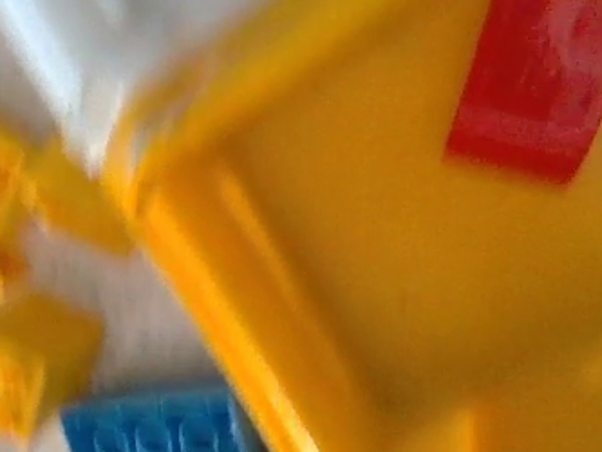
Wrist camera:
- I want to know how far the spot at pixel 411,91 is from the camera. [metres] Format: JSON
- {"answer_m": 0.198}
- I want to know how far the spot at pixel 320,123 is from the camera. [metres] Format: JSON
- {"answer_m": 0.204}
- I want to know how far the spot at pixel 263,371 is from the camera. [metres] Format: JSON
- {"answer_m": 0.183}
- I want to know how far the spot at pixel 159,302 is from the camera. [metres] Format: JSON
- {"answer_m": 0.234}
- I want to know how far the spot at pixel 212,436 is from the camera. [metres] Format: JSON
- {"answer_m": 0.216}
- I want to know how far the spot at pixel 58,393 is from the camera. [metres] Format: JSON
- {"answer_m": 0.222}
